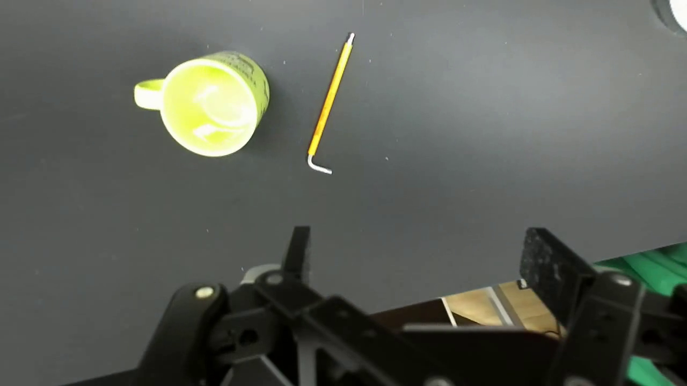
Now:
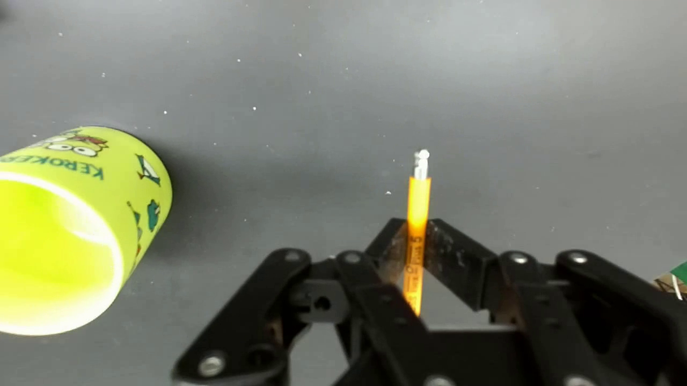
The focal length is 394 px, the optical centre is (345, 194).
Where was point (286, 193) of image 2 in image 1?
[328, 136]
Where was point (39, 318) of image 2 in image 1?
[196, 144]
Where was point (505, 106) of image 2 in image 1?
[472, 134]
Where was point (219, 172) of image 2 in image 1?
[296, 108]
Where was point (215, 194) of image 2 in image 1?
[288, 120]
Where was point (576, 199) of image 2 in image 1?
[494, 208]
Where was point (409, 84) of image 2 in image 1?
[422, 100]
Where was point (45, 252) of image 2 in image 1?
[194, 114]
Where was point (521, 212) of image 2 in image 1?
[459, 203]
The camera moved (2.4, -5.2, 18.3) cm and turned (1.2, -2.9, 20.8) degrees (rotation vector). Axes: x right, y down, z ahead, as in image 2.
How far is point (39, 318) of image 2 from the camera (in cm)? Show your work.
Match in image 1: (196, 144)
Lens distortion: small
With the camera's turn undone = (196, 144) rotated by (-1.2, 2.9, -20.8) degrees = (212, 205)
Disparity in x = 212 - 39 = 173 px
Pixels from centre = 212 - 345 = -133 px
Depth = (focal length * move right - pixels from centre * move ahead) / disparity = (394 * 2.4 - (-133) * 18.3) / 173 = (945.6 - (-2433.9)) / 173 = 3379.5 / 173 = 19.5 cm
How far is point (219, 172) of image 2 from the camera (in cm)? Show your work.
Match in image 1: (296, 108)
Lens distortion: small
With the camera's turn undone = (296, 108) rotated by (-1.2, 2.9, -20.8) degrees = (290, 136)
Disparity in x = 290 - 219 = 71 px
Pixels from centre = 290 - 345 = -55 px
Depth = (focal length * move right - pixels from centre * move ahead) / disparity = (394 * 2.4 - (-55) * 18.3) / 71 = (945.6 - (-1006.5)) / 71 = 1952.1 / 71 = 27.5 cm
